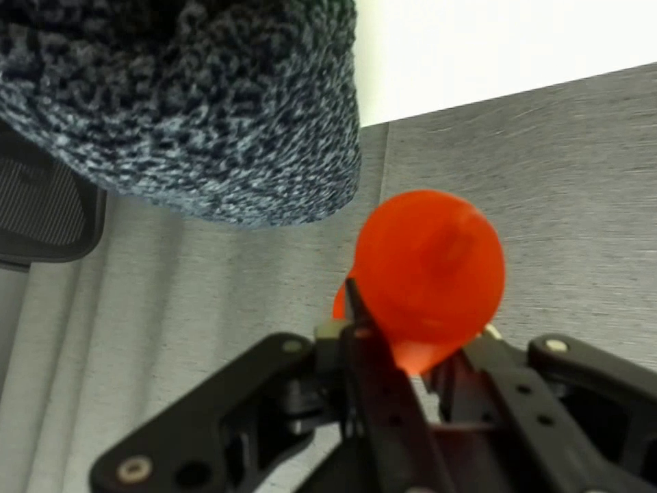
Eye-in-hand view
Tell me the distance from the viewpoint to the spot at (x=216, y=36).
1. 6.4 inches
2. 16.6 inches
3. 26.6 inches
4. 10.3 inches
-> 4
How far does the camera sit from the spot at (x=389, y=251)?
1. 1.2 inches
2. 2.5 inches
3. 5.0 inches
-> 3
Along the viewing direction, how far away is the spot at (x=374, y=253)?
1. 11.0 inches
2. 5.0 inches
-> 2
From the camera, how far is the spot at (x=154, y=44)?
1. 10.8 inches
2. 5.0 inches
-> 1
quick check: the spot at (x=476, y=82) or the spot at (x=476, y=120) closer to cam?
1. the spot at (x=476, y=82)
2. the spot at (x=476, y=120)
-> 1
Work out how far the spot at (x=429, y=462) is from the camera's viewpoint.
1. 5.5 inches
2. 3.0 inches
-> 2
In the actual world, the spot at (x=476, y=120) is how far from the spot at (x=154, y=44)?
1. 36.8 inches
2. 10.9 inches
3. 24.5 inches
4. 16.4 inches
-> 3
